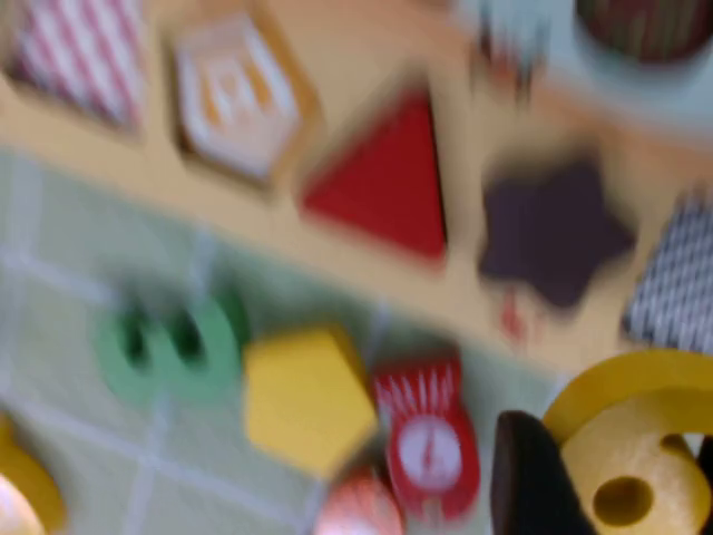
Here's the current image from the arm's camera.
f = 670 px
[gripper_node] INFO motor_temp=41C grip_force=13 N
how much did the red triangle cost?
Can't tell the price from a photo.
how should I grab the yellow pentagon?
Gently, by two opposite side edges.
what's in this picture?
A blurry wrist-camera view of colorful shaped pieces, some on a light wooden board and others on a pale green surface with light lines, with a yellow and black gripper part at the lower right.
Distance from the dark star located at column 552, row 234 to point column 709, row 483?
2.6 in
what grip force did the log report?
13 N
